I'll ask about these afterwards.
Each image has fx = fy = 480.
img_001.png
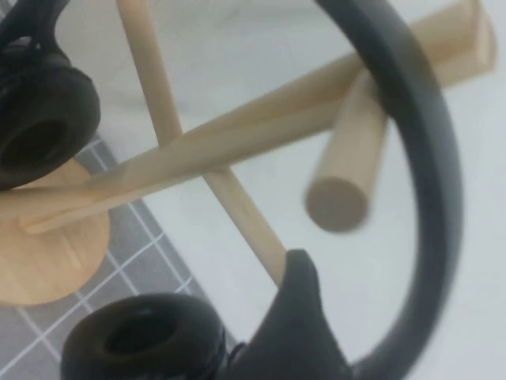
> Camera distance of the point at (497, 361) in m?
0.360 m.
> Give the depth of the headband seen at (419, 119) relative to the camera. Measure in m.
0.111 m.
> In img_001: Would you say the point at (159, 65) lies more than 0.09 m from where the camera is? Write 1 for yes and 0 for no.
1
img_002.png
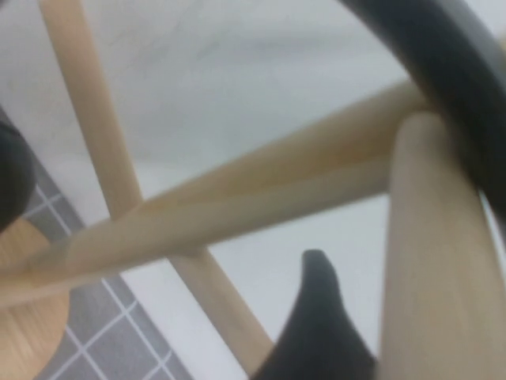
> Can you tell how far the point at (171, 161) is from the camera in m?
0.333 m.
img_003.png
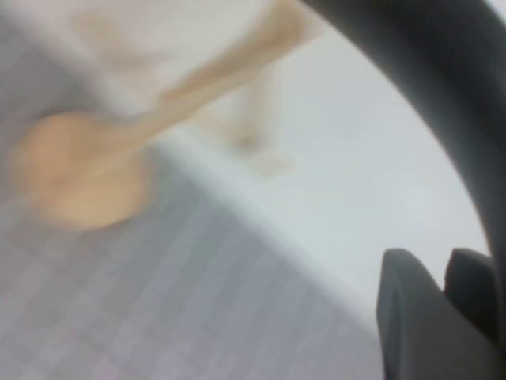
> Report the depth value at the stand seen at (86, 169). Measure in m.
0.466 m.
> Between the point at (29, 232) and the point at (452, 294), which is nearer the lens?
The point at (452, 294).
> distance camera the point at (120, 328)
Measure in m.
0.444 m.
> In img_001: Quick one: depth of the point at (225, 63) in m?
0.350 m.
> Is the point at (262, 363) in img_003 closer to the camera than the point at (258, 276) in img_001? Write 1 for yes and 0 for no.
0
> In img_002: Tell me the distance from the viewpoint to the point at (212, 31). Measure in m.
0.282 m.
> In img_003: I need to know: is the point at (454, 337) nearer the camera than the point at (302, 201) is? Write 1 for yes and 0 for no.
1
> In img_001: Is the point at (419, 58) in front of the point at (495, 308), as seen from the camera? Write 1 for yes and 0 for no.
1
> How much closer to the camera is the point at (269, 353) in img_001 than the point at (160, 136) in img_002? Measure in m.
0.254 m.
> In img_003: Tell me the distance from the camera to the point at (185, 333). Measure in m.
0.476 m.
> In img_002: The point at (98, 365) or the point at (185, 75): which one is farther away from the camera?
The point at (98, 365).
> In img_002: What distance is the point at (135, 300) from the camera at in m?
0.399 m.
